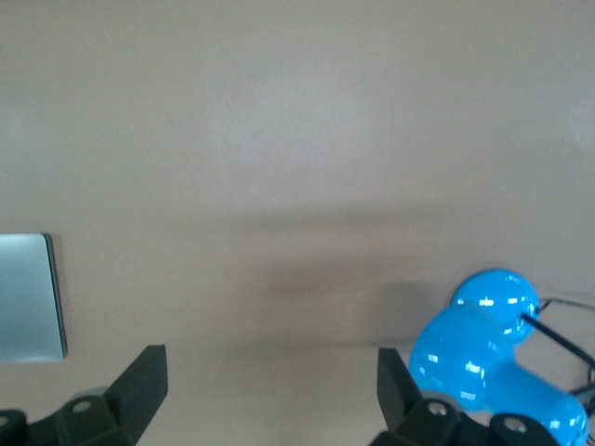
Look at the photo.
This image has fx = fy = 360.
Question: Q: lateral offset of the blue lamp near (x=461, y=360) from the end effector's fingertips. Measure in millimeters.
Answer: 164 mm right, approximately.

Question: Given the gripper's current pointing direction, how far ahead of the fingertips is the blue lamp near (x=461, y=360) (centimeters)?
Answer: Still 16.1 cm.

